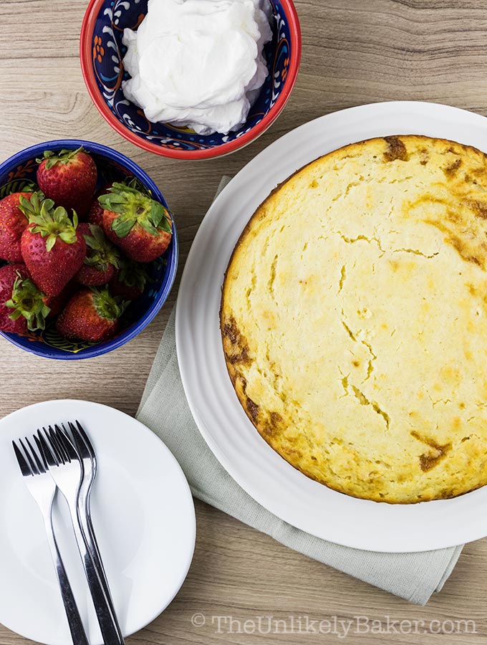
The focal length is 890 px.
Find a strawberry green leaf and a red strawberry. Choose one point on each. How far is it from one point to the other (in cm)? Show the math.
Strawberry green leaf: at (28, 304), depth: about 52.6 cm
Red strawberry: at (52, 248), depth: about 50.2 cm
Gap in the image plane: about 3.7 cm
Depth gap = 52.6 - 50.2 = 2.4 cm
Distance = sqrt(gap in the image plane^2 + depth gap^2) = sqrt(3.7^2 + 2.4^2) = 4.4 cm
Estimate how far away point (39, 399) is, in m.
0.648
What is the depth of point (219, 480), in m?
0.626
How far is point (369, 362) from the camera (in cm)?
52.7
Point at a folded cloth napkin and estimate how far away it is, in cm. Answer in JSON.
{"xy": [243, 507], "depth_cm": 62.6}
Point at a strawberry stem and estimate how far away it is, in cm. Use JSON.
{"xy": [134, 211], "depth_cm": 52.8}
